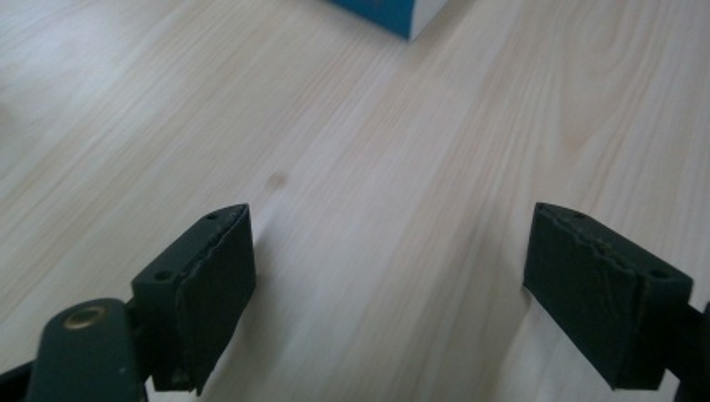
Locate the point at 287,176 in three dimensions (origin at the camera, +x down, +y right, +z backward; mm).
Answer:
(-8, -22, -118)

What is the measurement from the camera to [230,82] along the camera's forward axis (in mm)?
133

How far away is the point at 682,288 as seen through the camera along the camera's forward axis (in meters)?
0.06

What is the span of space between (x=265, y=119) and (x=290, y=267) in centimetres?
5.3

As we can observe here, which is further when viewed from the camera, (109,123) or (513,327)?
(109,123)

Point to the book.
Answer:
(394,15)

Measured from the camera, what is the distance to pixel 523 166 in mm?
123

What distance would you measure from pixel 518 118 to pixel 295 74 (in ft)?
0.27

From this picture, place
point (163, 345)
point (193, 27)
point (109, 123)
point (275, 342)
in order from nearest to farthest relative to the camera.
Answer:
point (163, 345) < point (275, 342) < point (109, 123) < point (193, 27)

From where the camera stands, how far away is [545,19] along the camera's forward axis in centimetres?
15.7

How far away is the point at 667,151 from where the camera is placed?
12.8 centimetres

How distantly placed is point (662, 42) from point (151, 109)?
8.08 inches

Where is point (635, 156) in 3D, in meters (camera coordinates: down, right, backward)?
(-0.016, 0.099, -0.127)

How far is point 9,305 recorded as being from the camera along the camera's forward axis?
0.10m

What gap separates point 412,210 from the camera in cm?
11.5

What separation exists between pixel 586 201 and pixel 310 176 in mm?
91

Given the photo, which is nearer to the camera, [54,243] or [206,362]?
[206,362]

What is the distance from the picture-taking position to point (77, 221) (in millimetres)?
109
